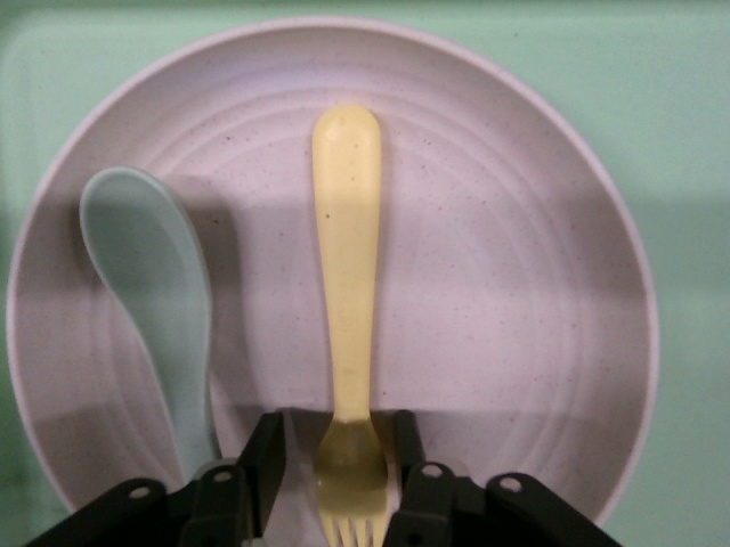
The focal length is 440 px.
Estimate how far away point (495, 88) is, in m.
0.13
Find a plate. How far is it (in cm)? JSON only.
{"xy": [513, 285], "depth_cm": 14.6}
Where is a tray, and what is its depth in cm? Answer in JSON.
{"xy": [684, 91], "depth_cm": 13.7}
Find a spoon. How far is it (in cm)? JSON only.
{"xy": [148, 263], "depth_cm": 14.1}
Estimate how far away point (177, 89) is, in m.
0.13
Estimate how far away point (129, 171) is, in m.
0.13
